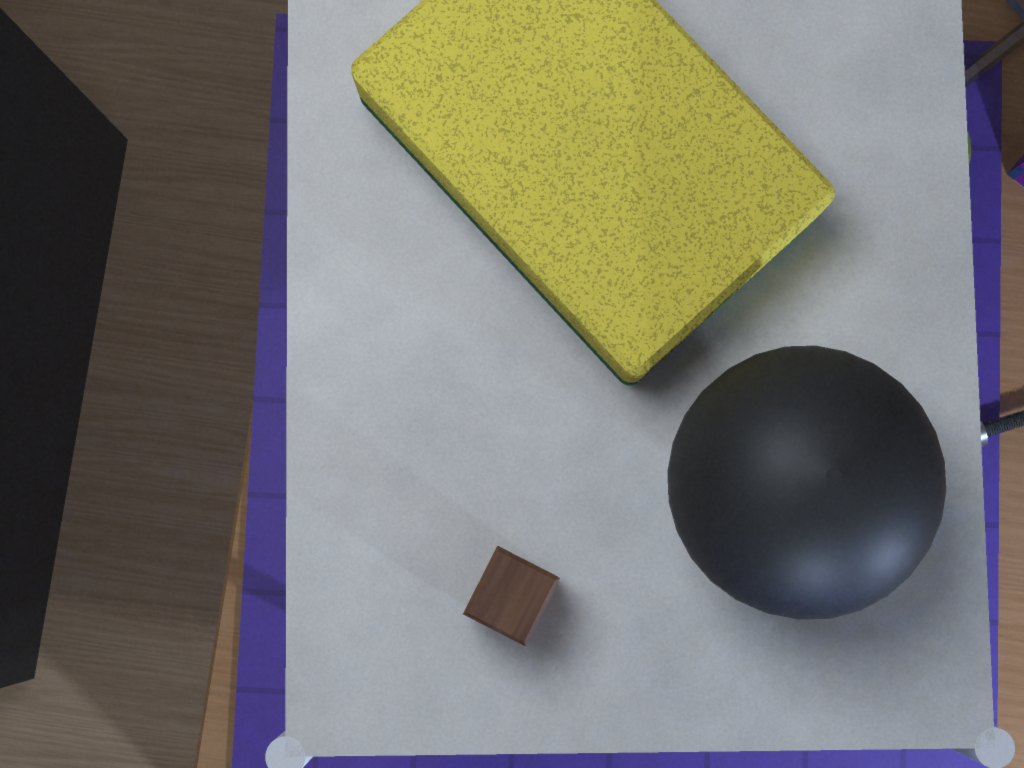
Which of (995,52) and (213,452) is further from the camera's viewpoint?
(213,452)

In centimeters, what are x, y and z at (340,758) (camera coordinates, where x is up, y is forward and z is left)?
(-18.6, 74.0, 8.5)

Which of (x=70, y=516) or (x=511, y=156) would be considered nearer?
(x=511, y=156)

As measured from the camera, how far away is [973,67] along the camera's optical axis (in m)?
0.768

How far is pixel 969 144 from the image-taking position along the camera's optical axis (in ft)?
2.388

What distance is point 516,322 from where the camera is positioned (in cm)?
40.4

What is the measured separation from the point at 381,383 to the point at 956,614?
165 mm

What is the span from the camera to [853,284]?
40.4cm

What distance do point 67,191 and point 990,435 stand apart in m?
0.893

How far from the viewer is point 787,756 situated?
740 millimetres

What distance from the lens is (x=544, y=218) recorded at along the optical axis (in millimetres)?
379

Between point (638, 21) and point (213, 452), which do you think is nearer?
point (638, 21)

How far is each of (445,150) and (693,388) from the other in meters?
0.092

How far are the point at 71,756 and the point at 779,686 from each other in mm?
1188

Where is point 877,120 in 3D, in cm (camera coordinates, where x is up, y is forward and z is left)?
(7.2, 40.9, -10.0)

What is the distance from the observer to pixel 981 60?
768 mm

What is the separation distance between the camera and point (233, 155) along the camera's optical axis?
1498mm
